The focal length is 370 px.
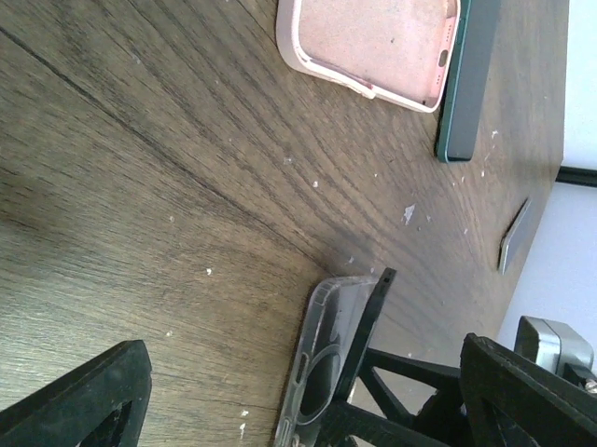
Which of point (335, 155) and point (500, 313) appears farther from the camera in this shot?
point (500, 313)

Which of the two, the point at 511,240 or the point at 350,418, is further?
the point at 511,240

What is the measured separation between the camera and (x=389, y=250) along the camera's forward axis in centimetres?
27.7

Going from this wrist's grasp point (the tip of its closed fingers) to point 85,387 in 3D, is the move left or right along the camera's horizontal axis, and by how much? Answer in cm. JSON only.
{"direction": "left", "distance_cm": 4.1}

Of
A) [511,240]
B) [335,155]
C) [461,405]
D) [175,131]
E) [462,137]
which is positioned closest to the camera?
[175,131]

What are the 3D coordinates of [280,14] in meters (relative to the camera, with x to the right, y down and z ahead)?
(-0.009, -0.085, 0.144)

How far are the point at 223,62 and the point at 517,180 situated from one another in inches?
20.97

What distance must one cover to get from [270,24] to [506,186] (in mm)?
461

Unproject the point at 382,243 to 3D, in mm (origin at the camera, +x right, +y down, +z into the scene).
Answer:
(59, 12, 266)

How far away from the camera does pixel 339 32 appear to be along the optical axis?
0.17m

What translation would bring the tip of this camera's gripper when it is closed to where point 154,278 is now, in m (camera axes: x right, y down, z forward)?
(-0.056, -0.015, 0.041)

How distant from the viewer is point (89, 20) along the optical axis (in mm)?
101

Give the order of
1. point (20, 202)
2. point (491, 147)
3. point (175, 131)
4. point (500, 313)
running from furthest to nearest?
point (500, 313) > point (491, 147) > point (175, 131) > point (20, 202)

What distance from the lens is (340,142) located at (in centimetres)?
20.0

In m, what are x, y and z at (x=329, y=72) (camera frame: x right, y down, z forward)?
(0.012, -0.070, 0.164)

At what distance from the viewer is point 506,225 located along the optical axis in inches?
22.05

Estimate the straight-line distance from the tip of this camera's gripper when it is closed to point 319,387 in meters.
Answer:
0.16

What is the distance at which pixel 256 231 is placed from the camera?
0.555 feet

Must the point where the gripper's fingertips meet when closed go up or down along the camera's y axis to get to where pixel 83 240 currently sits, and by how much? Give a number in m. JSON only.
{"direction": "up", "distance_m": 0.030}

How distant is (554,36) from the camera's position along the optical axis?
498 mm

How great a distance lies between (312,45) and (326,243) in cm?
10.5

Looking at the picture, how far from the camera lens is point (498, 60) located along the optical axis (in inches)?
14.01

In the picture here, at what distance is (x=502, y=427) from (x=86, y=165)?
0.13 metres

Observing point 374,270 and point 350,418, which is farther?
point 374,270

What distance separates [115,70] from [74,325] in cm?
8.2

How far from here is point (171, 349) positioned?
0.491 ft

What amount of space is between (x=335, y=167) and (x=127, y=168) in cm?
11.3
